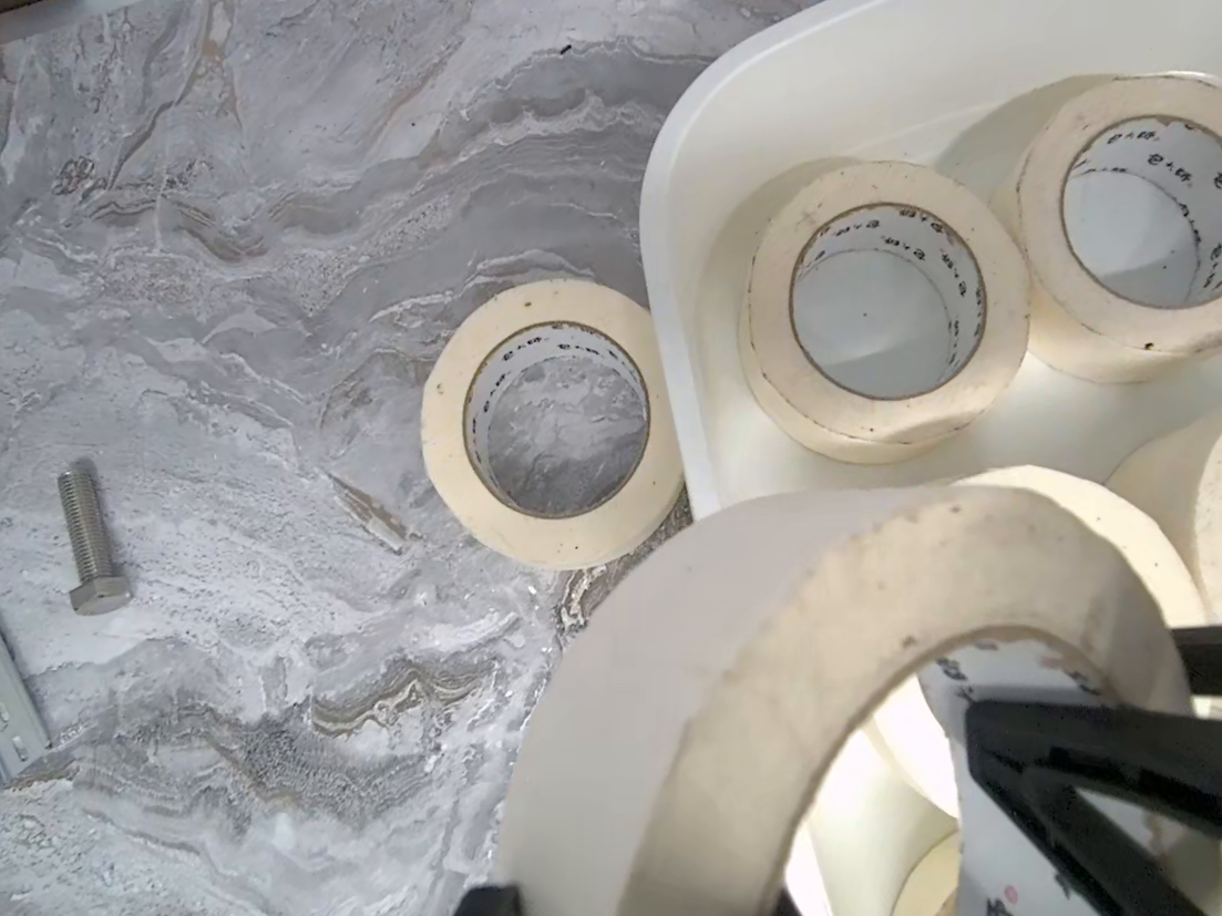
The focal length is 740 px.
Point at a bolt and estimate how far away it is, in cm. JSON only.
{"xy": [103, 588], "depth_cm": 33.4}
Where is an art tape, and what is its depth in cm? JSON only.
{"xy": [1151, 209], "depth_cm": 34.3}
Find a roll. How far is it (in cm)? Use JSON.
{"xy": [546, 320], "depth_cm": 31.9}
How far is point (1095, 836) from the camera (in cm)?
11.8
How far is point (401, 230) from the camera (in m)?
0.369
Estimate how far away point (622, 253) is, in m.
0.359
